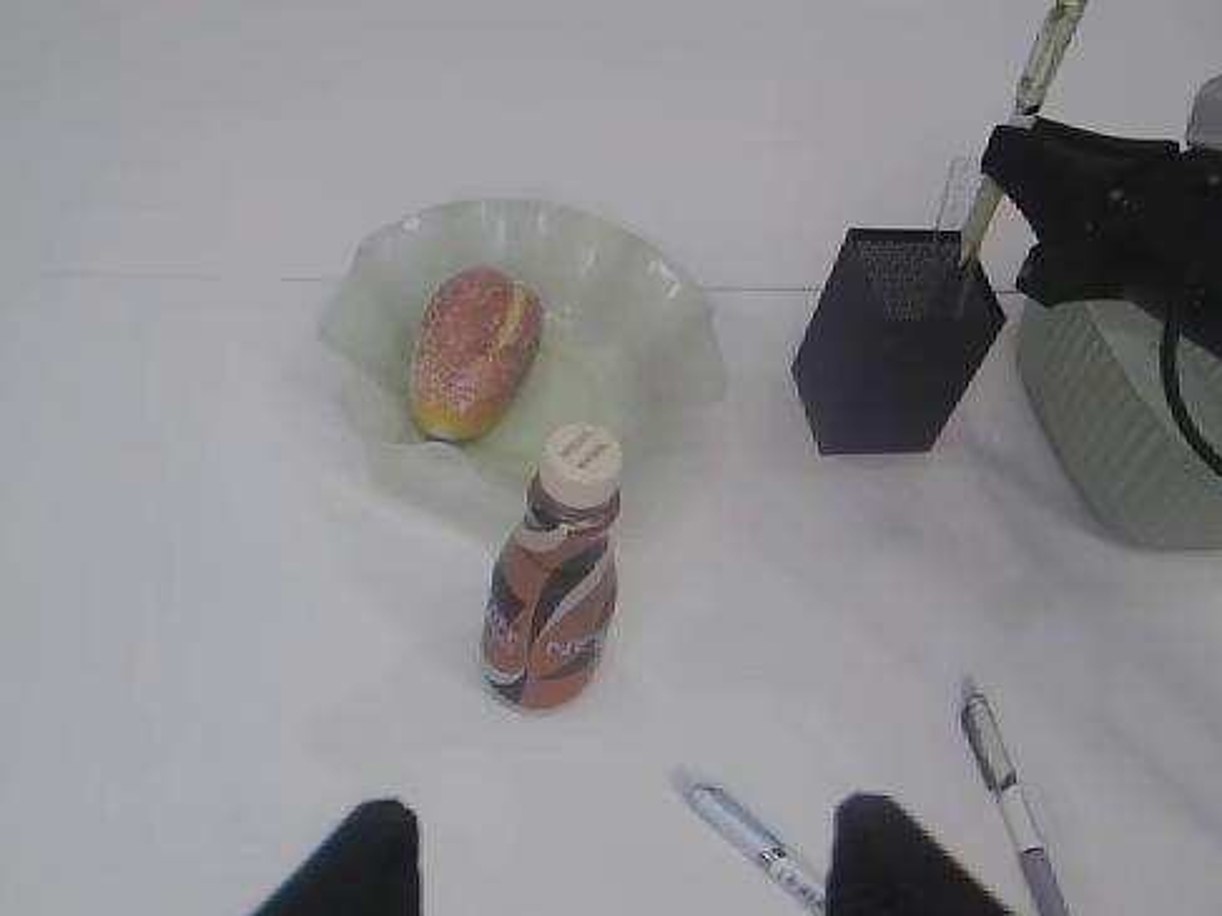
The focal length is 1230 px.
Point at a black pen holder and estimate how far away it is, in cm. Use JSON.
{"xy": [907, 324], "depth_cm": 63.7}
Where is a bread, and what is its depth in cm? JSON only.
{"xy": [478, 345], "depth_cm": 65.2}
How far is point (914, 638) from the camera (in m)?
0.656
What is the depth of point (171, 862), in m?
0.529
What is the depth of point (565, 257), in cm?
73.6
